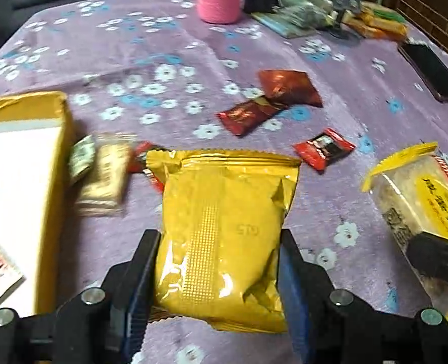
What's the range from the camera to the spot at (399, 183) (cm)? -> 15.2
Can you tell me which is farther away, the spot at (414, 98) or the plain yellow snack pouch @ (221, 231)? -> spot at (414, 98)
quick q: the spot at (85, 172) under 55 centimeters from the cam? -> yes
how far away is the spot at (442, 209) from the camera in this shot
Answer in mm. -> 146
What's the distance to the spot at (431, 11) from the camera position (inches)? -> 35.5
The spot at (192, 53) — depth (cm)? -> 38.7
